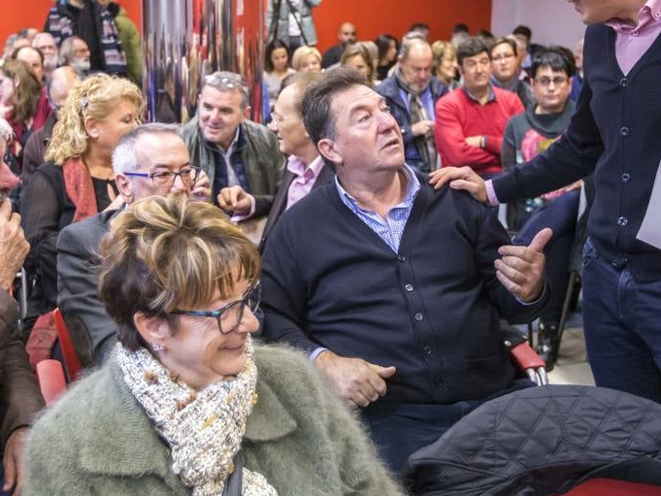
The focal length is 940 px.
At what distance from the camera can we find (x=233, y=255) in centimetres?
145

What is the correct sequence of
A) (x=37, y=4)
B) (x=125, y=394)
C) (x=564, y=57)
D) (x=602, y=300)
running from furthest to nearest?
1. (x=37, y=4)
2. (x=564, y=57)
3. (x=602, y=300)
4. (x=125, y=394)

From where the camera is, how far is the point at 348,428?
5.02ft

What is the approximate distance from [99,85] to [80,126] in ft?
0.51

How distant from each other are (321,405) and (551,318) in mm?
2681

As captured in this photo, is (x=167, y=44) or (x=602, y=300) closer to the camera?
(x=602, y=300)

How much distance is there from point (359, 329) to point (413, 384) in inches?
6.7

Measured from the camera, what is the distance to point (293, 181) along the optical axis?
3.10 meters

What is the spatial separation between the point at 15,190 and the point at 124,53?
167 inches

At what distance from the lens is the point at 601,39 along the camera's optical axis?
6.30 ft

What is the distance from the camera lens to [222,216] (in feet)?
4.98

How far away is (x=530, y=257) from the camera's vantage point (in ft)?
6.70

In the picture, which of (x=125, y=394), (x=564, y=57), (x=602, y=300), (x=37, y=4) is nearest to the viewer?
(x=125, y=394)

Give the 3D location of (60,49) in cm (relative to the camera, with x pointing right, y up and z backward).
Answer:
(-223, 163, -759)

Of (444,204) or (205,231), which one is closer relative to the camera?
(205,231)

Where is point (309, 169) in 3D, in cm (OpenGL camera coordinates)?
(-7, 26, -306)

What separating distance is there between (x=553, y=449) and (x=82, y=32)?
701cm

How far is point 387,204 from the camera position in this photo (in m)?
2.25

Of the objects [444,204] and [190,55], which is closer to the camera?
[444,204]

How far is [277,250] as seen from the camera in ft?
7.45

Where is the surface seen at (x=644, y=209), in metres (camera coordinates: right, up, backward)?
(0.60, 0.08, -1.86)

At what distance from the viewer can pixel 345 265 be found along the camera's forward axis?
86.3 inches

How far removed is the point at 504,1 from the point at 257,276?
1147 cm
